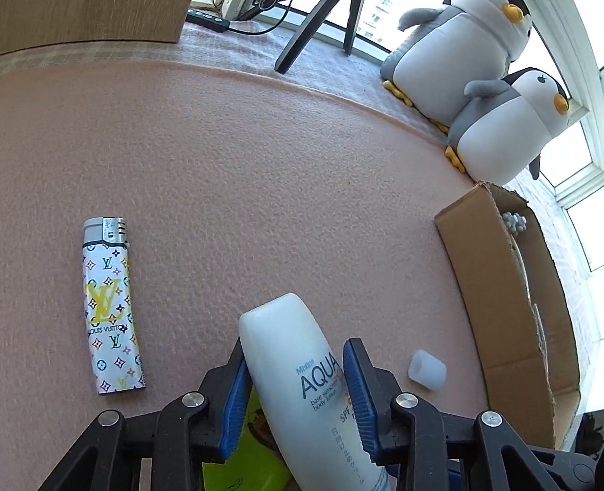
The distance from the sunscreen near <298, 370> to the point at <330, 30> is 47.3 cm.
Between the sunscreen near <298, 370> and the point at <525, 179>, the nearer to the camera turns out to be the sunscreen near <298, 370>.
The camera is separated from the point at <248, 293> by 14.6 cm.
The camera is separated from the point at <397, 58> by 35.5 cm.
